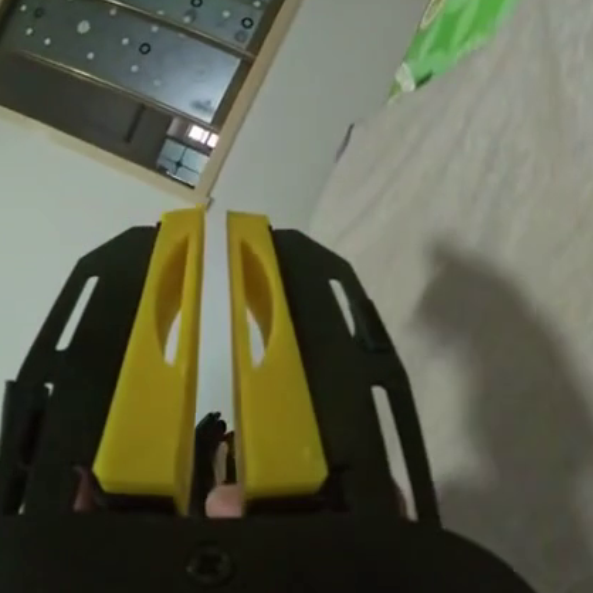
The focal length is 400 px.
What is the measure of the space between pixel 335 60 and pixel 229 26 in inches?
20.51

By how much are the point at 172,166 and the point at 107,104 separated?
43.7 cm

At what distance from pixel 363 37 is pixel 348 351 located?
6.592 ft

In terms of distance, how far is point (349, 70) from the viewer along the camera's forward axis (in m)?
1.673

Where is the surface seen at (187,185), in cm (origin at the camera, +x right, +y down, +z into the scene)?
(-47.9, -49.9, 167.9)

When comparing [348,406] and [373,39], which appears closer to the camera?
[348,406]

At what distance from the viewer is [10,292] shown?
159.2 cm

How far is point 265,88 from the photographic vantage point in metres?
1.636

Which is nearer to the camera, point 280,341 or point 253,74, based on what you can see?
point 280,341

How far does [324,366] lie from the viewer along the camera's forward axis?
0.266 feet

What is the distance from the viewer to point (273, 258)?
0.102m

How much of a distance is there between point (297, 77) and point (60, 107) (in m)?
1.124

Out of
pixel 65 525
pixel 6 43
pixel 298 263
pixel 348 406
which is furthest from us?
pixel 6 43

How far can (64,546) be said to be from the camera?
4.2 centimetres

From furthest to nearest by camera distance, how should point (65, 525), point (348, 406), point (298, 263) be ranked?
point (298, 263) → point (348, 406) → point (65, 525)

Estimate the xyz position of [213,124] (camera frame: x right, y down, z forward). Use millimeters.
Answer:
(-358, -777, 1652)

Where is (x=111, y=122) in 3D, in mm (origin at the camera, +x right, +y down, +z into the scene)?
(-825, -793, 1557)

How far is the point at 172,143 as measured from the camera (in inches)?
64.35

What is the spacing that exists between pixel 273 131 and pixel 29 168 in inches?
45.54

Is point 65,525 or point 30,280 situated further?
point 30,280

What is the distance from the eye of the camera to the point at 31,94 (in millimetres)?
1441

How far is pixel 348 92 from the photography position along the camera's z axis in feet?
5.568
